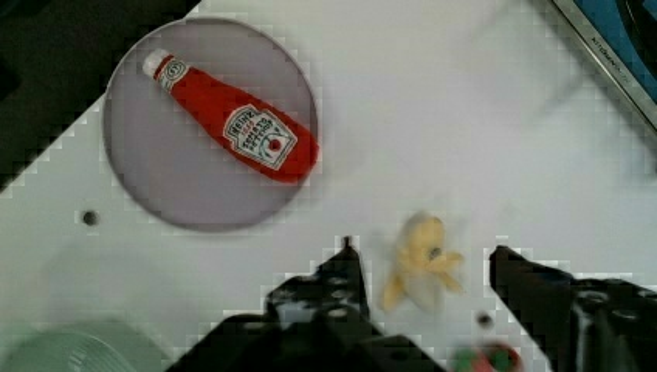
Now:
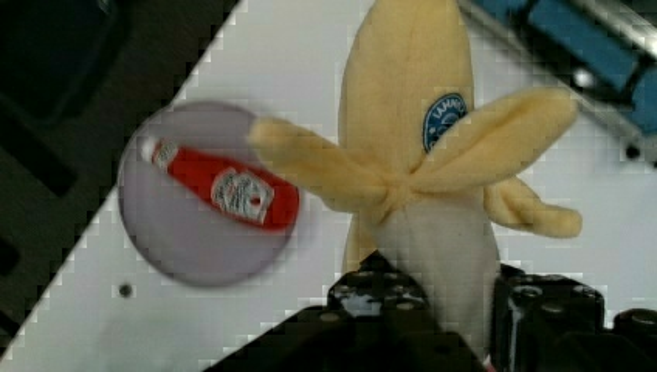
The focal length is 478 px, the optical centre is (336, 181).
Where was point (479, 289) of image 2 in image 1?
moved
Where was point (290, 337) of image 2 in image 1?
on the gripper
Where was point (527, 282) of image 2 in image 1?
on the gripper
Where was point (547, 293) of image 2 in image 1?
on the gripper
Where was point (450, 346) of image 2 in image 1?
on the gripper
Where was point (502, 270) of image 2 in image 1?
on the gripper
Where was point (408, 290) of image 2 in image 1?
on the gripper
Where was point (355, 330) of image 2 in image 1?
on the gripper
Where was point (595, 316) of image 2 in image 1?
on the gripper
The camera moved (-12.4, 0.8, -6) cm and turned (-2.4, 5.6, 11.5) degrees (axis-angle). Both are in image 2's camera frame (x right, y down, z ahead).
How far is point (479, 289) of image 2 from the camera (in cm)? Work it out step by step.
In image 1: it moved, so can't triangulate
Depth ≈ 14.6 cm
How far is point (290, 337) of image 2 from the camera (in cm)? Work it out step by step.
In image 1: it moves with the camera, so can't triangulate
Depth ≈ 10.1 cm
